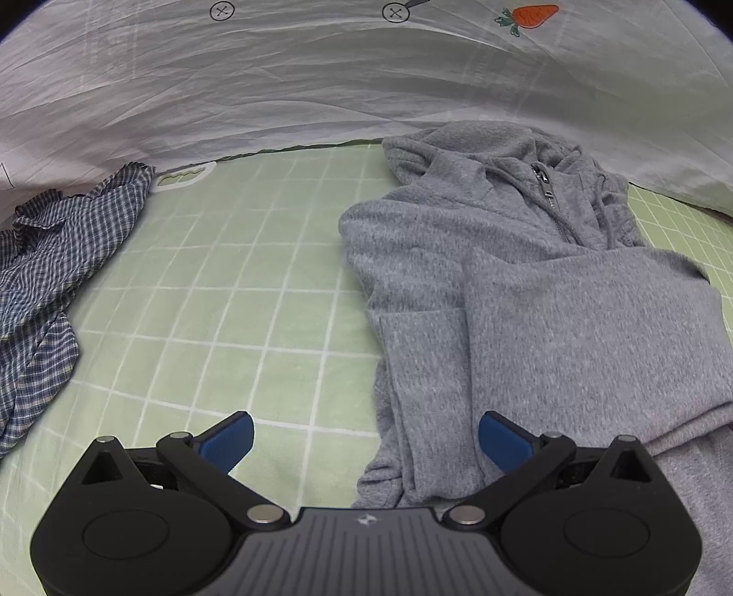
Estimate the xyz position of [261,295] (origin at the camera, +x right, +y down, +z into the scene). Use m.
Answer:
(-0.073, -0.027, 0.231)

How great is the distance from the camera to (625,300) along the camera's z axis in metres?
0.177

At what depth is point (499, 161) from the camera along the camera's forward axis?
0.855 ft

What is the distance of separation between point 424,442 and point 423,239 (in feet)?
0.407

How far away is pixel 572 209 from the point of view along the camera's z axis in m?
0.237

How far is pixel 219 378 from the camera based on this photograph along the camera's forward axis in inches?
7.79

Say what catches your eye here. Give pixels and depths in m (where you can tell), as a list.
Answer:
- grey zip hoodie (541, 294): 0.191 m
- blue checked shirt (41, 284)

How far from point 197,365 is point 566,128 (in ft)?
1.504

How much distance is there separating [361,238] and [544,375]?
13.7 centimetres

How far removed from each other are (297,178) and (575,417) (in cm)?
31.2

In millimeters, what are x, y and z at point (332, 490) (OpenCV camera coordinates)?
(-17, 79, 160)

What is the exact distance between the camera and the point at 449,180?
25.5cm

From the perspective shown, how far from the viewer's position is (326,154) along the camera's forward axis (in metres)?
0.335

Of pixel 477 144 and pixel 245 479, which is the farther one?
pixel 477 144

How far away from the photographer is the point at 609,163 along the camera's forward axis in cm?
31.7

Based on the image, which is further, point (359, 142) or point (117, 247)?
point (359, 142)

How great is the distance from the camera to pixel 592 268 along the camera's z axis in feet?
0.633

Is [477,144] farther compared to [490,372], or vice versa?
[477,144]
